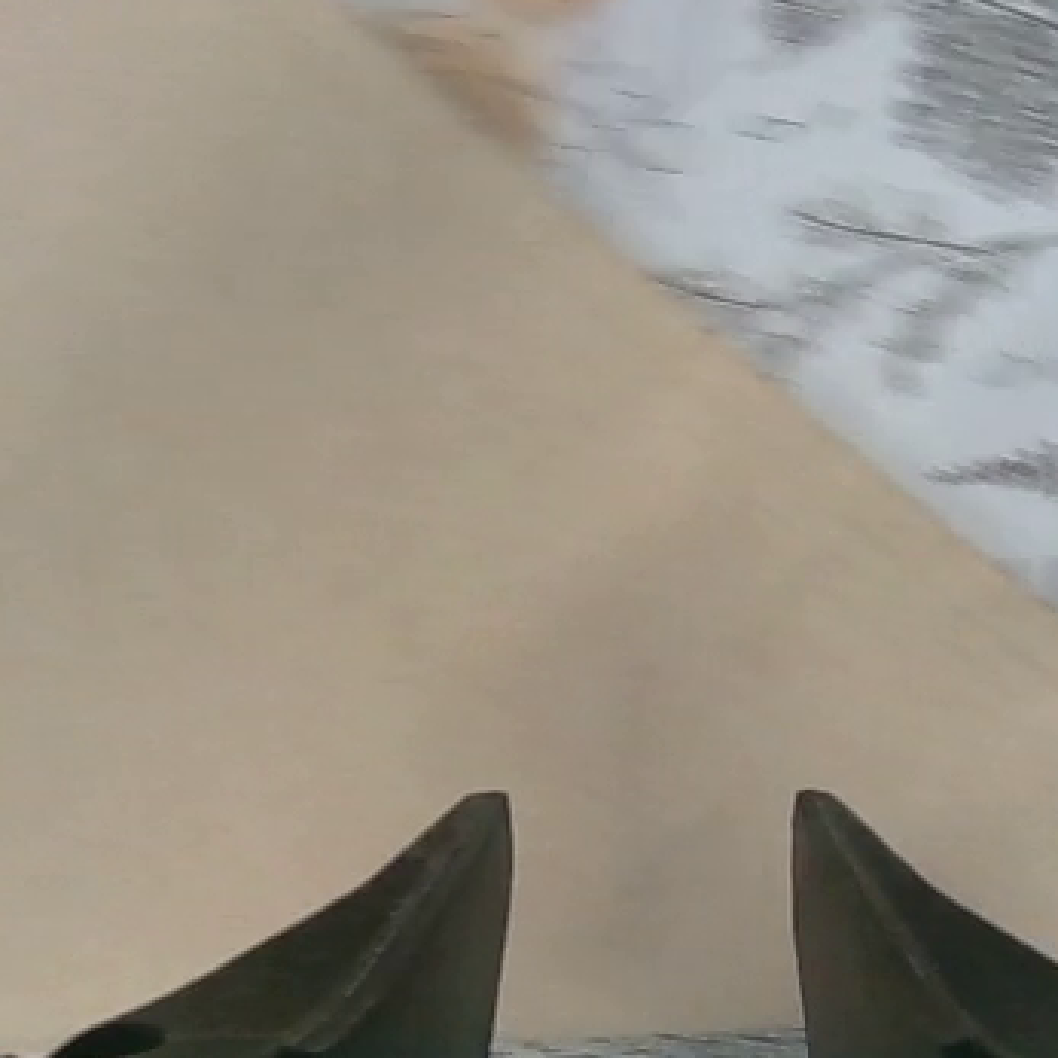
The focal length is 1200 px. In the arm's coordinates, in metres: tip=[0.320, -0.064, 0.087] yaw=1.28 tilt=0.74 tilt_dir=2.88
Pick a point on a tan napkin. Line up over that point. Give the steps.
Tan napkin: at (202, 486)
Spot straight below the gripper: (663, 716)
Offset right in the picture ≈ -0.084 m
Offset up in the picture ≈ 0.043 m
Picture right, in the arm's axes = (cos(yaw), sin(yaw)) = (cos(1.28), sin(1.28)) = (0.287, 0.958)
Picture up, in the arm's axes = (-sin(yaw), cos(yaw)) = (-0.958, 0.287)
Move = offset right × picture right + offset up × picture up = -0.084 × (0.287, 0.958) + 0.043 × (-0.958, 0.287) = (-0.065, -0.068) m
New position = tip + move = (0.320, -0.064) + (-0.065, -0.068) = (0.255, -0.132) m
Distance to move = √((-0.065)² + (-0.068)²) = 0.094 m
Already lined up (within 0.02 m)? 0.094 ≥ 0.02, so no
